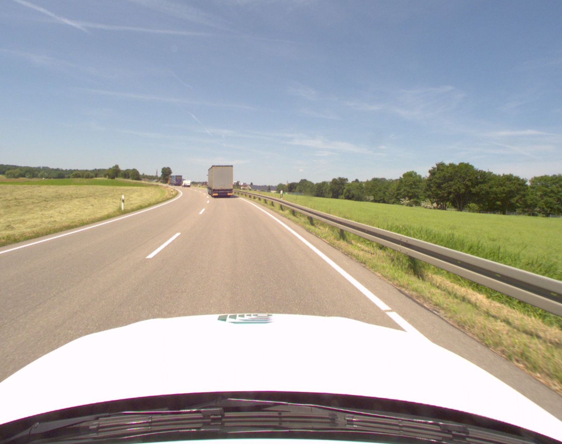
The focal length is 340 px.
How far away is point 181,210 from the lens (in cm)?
2159

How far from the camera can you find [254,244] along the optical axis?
29.4ft

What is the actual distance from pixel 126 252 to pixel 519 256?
14367 mm

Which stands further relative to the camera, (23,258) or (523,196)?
(523,196)

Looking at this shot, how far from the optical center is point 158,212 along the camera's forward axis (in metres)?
19.8

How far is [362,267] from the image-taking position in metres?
6.46

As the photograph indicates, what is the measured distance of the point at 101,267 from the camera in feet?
20.5

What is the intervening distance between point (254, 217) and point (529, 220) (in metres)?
34.0

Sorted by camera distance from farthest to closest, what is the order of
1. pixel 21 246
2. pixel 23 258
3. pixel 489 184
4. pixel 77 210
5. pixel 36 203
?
1. pixel 489 184
2. pixel 36 203
3. pixel 77 210
4. pixel 21 246
5. pixel 23 258

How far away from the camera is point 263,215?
17572 mm

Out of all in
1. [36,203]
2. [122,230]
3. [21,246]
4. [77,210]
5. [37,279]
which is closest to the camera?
[37,279]

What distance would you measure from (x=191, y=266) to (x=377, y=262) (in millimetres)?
3470

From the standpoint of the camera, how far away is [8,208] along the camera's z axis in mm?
27477

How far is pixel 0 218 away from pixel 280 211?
2028cm

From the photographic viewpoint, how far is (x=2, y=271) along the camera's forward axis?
590cm

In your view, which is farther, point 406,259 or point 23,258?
point 23,258

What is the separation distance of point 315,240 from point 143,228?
6771mm

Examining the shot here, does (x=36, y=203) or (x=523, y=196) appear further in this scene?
(x=523, y=196)

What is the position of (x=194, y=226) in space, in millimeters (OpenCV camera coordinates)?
(-3502, 148, 13068)

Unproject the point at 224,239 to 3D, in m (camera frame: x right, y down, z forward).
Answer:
(-1.67, 0.50, 9.66)

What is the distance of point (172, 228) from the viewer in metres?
12.3

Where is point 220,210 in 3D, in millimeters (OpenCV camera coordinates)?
(-4024, -757, 21379)

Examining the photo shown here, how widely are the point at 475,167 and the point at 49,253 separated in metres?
92.8
